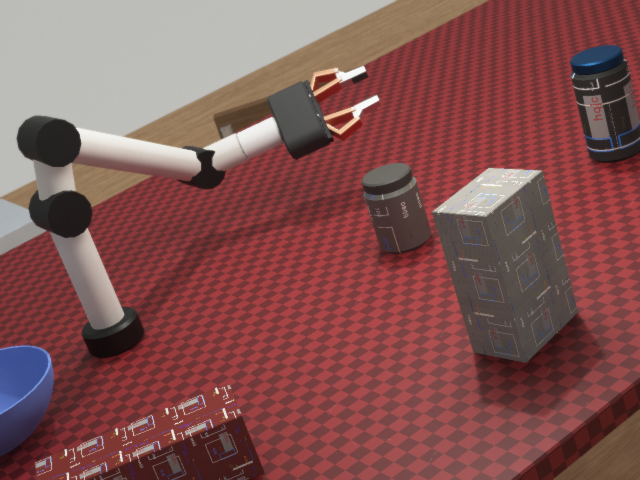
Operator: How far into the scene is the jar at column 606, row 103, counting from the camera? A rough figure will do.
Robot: 1.5 metres.
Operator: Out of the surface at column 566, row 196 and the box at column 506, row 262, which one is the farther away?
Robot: The surface at column 566, row 196 lies farther out.
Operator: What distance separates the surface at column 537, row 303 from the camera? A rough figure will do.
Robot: 1.1 metres, roughly.
